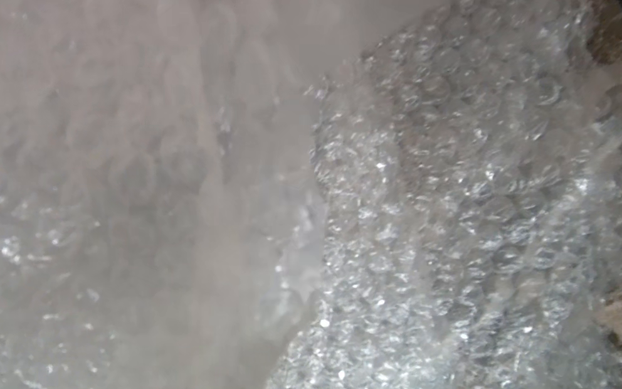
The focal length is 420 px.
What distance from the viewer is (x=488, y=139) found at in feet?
0.58

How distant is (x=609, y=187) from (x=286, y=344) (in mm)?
133

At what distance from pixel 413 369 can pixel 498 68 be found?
10.7cm

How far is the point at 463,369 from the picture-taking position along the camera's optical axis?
0.597ft

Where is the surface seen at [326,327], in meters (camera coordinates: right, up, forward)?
(0.005, -0.047, 0.164)

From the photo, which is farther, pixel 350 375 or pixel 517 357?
pixel 517 357

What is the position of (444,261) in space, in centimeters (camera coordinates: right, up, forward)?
(4.6, -2.4, 17.3)

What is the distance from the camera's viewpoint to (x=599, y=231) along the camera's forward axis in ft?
0.64

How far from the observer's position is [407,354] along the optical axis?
0.17 metres

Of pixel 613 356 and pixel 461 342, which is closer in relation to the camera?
pixel 461 342

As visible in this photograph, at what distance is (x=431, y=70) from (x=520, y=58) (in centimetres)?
3.3

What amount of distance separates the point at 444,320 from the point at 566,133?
0.252 ft

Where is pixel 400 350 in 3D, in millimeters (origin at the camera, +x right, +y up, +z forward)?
(32, -56, 172)

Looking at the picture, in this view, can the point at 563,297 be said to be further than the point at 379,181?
Yes

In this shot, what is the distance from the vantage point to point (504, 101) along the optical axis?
0.18 m

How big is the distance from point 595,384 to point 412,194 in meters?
0.11

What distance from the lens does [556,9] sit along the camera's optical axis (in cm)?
18.8

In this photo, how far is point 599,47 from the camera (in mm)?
200

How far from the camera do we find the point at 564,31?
0.19 metres

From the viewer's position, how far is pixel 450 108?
0.562 ft
